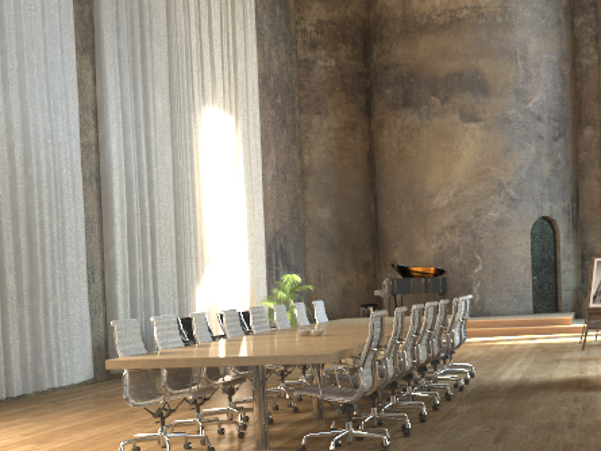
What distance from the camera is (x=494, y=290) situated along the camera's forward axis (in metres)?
27.1

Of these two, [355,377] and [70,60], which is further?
[70,60]

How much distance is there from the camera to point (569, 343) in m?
20.7

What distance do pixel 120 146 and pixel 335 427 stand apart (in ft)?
27.6

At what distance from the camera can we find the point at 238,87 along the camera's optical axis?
912 inches

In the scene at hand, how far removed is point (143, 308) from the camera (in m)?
18.0

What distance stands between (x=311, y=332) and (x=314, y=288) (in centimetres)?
1781

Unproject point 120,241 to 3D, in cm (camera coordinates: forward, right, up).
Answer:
(1731, -254, -24)

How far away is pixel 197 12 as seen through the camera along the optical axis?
21309mm

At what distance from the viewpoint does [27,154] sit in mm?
14674

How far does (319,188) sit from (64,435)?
18.6m

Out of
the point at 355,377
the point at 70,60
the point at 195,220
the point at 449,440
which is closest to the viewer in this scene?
the point at 449,440

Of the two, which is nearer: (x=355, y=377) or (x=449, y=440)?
(x=449, y=440)

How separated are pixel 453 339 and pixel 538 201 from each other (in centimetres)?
1453

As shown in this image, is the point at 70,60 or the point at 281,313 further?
the point at 70,60

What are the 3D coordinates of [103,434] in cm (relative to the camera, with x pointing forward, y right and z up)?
(1040, -171, -182)

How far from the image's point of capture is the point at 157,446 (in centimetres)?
940

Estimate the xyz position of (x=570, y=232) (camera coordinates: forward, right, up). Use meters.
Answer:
(28.03, 6.44, -0.17)

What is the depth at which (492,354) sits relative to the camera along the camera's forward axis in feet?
61.4

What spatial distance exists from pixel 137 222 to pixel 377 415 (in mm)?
9123

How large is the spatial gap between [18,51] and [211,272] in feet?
23.6

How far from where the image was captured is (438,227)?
27.5 metres

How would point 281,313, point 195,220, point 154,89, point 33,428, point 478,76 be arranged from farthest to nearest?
point 478,76, point 195,220, point 154,89, point 281,313, point 33,428
